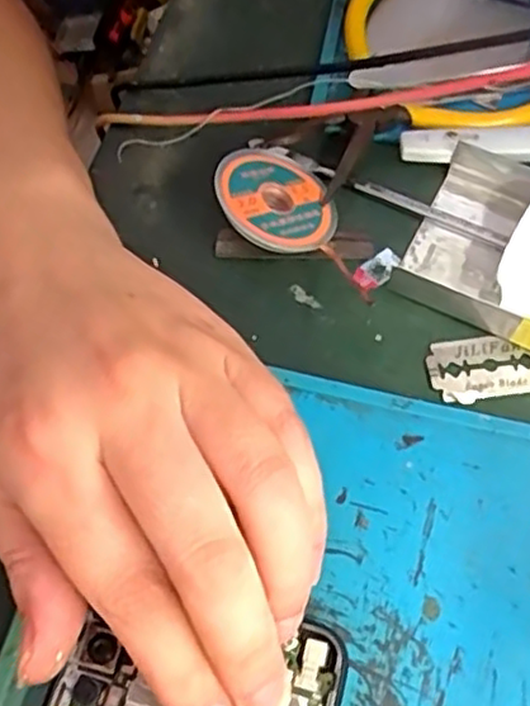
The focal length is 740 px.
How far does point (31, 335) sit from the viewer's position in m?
0.20

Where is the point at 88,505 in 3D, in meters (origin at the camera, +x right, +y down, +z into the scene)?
(-0.042, 0.036, 0.175)

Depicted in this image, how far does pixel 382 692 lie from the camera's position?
20.3cm

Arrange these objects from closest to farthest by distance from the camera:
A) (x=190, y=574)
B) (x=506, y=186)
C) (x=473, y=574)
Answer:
(x=190, y=574), (x=473, y=574), (x=506, y=186)

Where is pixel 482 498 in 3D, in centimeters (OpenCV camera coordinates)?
(6.8, 4.5, 22.7)

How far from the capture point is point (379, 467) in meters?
0.23

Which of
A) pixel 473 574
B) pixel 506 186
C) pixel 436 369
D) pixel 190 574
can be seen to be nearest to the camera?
pixel 190 574

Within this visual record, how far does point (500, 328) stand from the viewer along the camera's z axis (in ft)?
0.83

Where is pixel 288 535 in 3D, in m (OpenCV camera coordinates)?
(0.006, 0.044, 0.179)

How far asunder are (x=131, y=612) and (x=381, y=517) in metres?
0.08

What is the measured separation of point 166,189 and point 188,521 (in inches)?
6.03

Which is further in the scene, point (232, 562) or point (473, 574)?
point (473, 574)

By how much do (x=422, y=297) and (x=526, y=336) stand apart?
0.122 ft

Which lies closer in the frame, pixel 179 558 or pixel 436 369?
pixel 179 558

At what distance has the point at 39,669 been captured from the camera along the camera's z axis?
6.98 inches

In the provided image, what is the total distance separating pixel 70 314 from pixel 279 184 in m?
0.10

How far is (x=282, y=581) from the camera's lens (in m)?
0.18

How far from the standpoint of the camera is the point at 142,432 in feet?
0.58

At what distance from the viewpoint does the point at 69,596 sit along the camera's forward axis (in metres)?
0.18

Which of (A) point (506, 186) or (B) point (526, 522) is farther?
(A) point (506, 186)

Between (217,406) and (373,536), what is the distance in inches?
2.80

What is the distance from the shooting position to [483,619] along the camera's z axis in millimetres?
211

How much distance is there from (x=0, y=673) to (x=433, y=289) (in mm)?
176
